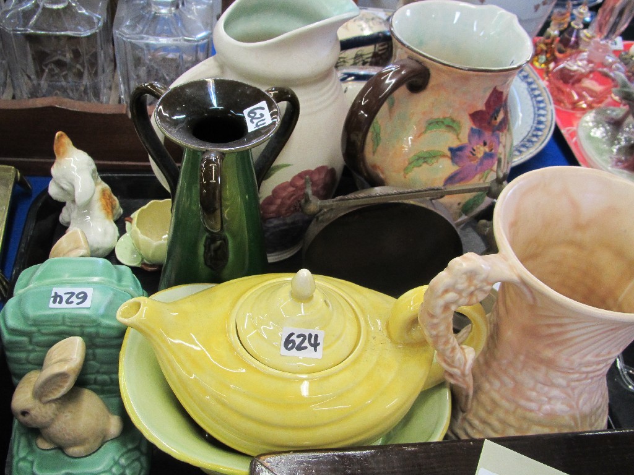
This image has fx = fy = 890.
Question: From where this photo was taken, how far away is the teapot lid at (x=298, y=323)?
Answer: About 22.7 inches from the camera.

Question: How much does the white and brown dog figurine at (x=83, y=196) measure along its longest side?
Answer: Best guess, 4.5 inches.

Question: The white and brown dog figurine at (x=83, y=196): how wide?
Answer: It's about 2.0 inches across.

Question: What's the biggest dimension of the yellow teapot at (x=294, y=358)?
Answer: About 9.3 inches, I think.

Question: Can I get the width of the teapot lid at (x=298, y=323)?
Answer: Looks like 3.2 inches.

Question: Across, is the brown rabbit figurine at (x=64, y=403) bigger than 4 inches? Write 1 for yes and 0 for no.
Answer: 0

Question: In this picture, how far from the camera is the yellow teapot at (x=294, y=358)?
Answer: I'd say 22.6 inches.

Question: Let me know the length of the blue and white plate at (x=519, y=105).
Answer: Best guess, 9.9 inches.

